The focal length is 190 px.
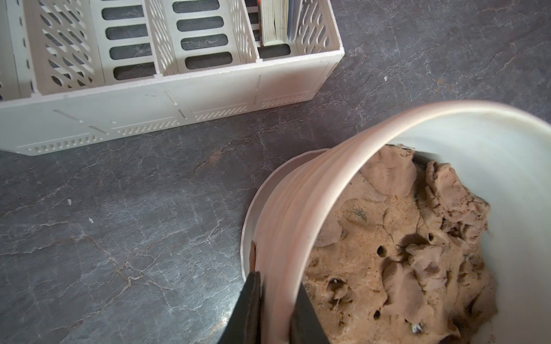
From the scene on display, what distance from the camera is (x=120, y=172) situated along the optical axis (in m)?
0.216

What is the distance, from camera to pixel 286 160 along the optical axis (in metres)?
0.250

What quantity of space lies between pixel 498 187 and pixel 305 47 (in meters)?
0.224

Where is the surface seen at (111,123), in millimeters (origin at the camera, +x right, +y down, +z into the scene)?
(-155, -43, 185)

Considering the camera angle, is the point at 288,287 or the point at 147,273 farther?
the point at 147,273

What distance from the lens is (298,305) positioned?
0.228ft

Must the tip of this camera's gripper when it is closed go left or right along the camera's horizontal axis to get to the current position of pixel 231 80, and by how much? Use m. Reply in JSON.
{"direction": "left", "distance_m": 0.038}

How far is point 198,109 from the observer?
20.6 cm

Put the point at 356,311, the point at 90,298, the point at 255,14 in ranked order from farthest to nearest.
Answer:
the point at 255,14 > the point at 90,298 > the point at 356,311

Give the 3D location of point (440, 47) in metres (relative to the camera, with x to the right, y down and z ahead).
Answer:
(0.273, -0.190, 0.315)

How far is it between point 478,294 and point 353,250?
0.110m

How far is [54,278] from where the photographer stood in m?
0.195

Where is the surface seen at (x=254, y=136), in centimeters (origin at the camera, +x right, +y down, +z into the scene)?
(-2.4, -4.2, 24.6)

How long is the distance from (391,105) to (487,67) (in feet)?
0.678

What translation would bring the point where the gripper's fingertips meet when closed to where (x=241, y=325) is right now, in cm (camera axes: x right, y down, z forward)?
(-1.0, -0.4, -3.3)

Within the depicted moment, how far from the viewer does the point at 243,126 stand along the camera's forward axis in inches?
9.67

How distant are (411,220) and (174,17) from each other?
1.072 ft

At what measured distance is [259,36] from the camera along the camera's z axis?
0.257m

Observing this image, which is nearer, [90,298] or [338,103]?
[90,298]

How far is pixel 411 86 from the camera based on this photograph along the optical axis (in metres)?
0.297

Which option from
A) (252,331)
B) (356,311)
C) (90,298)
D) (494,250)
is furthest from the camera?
(90,298)

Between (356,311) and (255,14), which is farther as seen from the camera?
(255,14)

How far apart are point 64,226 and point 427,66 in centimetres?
52.1

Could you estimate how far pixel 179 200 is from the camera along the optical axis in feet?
0.732

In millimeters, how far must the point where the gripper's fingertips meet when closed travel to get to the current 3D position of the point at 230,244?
144

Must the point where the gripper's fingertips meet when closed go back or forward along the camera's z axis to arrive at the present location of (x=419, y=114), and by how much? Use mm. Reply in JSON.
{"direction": "back", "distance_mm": 20}

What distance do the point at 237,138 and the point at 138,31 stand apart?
0.558ft
